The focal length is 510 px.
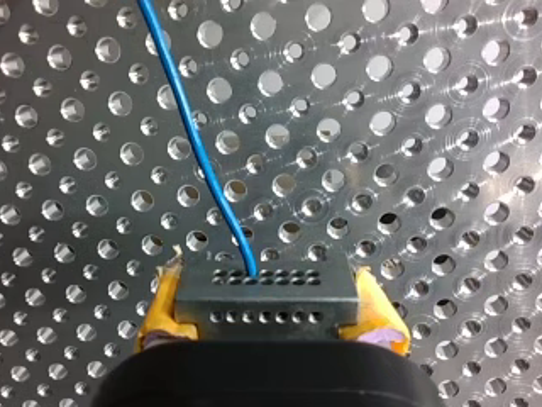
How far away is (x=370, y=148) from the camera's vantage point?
0.198 meters

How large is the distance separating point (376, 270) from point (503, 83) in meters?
0.085

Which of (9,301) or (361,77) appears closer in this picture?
(361,77)

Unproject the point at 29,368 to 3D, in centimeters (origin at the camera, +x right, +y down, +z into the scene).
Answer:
(-11.7, 8.0, 24.4)

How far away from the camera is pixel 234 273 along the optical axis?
121 millimetres

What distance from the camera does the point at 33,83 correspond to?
20.2 centimetres

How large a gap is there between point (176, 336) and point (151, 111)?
114mm

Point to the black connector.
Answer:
(266, 294)

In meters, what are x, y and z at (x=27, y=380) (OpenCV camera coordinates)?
(-0.119, 0.087, 0.246)

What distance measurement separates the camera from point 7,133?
0.685 feet

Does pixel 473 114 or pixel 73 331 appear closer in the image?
pixel 473 114

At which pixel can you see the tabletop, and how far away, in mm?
(447, 170), 198 mm

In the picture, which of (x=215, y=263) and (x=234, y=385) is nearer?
(x=234, y=385)

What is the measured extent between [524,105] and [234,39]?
108 millimetres

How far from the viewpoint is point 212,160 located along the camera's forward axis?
0.671ft

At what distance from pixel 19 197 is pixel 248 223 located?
99 mm

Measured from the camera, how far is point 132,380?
7.9 cm

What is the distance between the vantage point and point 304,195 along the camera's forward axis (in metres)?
0.206

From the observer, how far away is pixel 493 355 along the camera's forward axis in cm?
22.1
